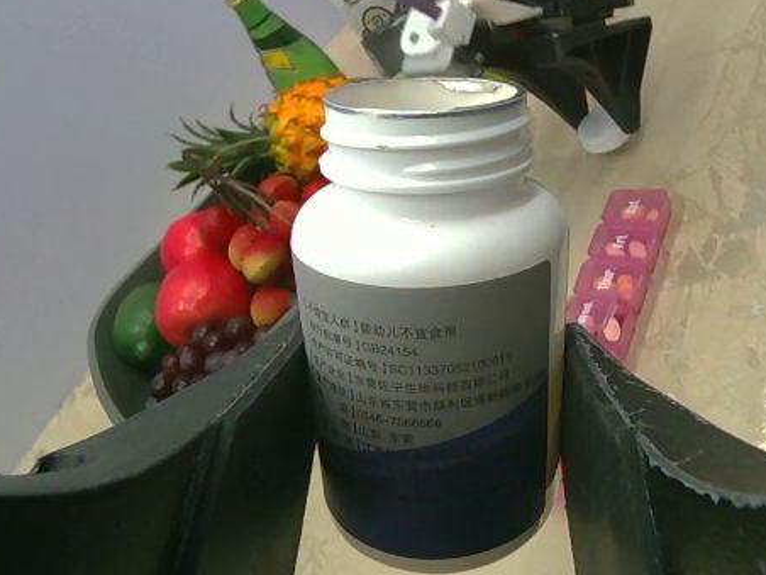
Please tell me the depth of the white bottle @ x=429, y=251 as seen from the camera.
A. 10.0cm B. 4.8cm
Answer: A. 10.0cm
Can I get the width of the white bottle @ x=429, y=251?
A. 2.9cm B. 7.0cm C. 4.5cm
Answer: C. 4.5cm
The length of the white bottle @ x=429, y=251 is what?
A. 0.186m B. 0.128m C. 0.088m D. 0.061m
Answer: C. 0.088m
